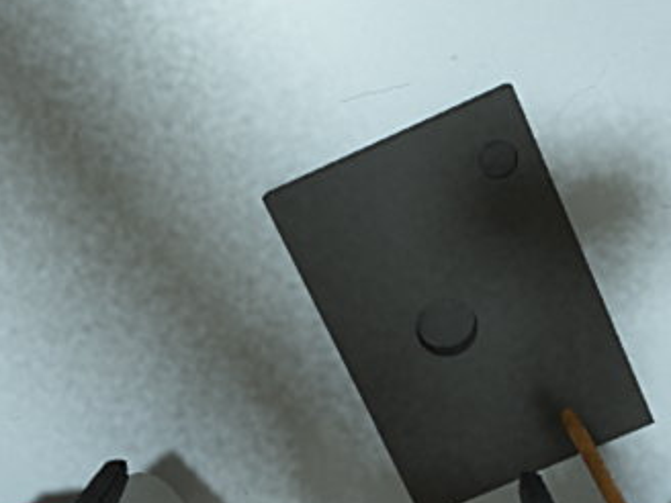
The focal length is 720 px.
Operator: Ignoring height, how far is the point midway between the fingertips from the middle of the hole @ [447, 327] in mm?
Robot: 32
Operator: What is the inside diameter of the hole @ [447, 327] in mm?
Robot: 18
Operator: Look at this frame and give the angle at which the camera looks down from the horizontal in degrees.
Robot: 74
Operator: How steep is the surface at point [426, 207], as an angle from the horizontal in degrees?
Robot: 0
